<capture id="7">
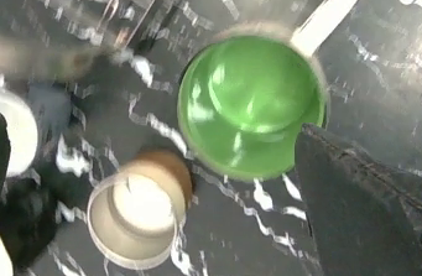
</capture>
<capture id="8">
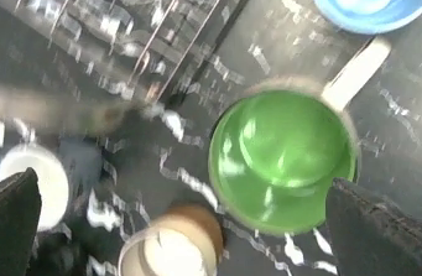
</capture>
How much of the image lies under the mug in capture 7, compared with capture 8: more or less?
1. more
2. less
1
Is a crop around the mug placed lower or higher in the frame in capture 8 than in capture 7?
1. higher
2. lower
2
